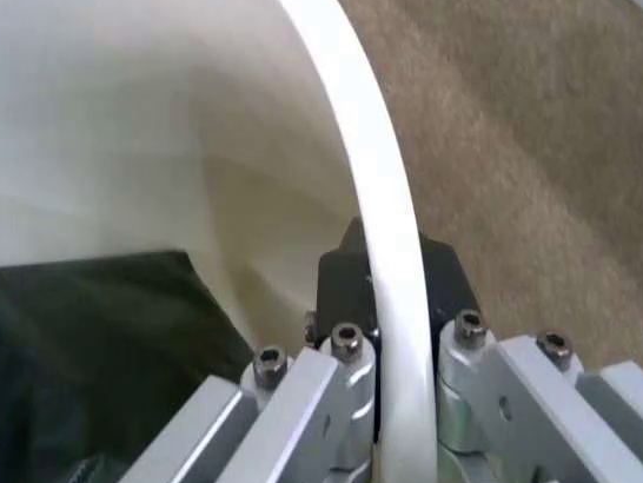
From the camera's point of view, which is nearer: the surface at (x=630, y=39) or the surface at (x=346, y=461)?
1) the surface at (x=630, y=39)
2) the surface at (x=346, y=461)
=> 2
Which is farther away in this picture, the surface at (x=373, y=242) or the surface at (x=24, y=199)?
1) the surface at (x=24, y=199)
2) the surface at (x=373, y=242)
=> 1
For this image, determine the depth of the surface at (x=284, y=84).
1) 15.7cm
2) 8.9cm
=> 1
Does the surface at (x=189, y=278) fall at a range of less than 40cm from the camera?
1) No
2) Yes
=> 2
What's the camera's distance to the surface at (x=93, y=99)?
1) 10.3cm
2) 19.5cm
=> 2
